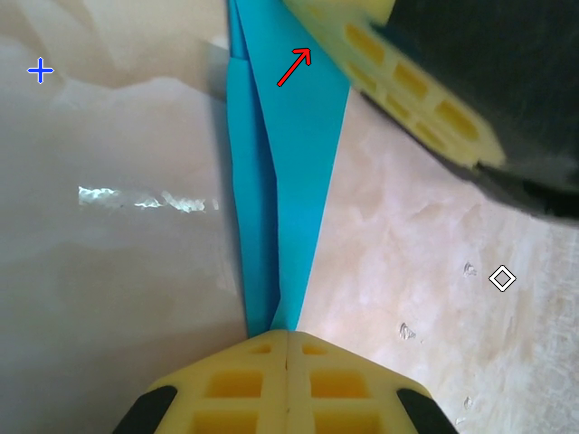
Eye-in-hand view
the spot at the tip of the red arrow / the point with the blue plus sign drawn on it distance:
5.7cm
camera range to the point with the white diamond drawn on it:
19.4cm
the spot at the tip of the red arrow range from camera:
8.7cm
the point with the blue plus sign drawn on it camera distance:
5.8cm
